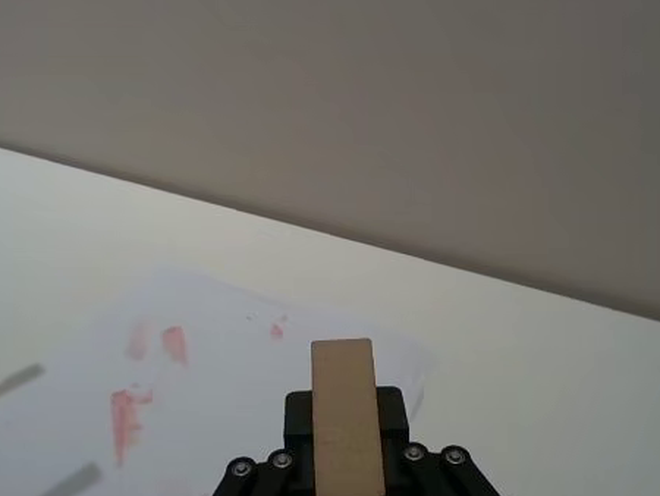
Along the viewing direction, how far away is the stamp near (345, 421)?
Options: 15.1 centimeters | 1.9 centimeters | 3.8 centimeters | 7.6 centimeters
15.1 centimeters
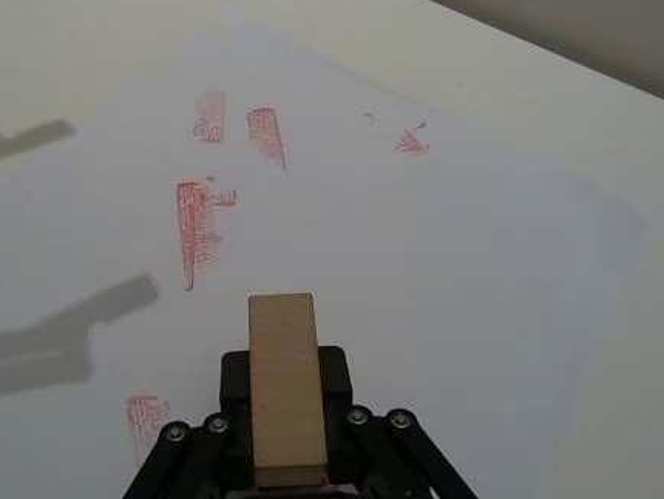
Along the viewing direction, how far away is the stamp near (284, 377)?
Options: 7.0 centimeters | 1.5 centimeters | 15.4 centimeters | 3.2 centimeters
15.4 centimeters
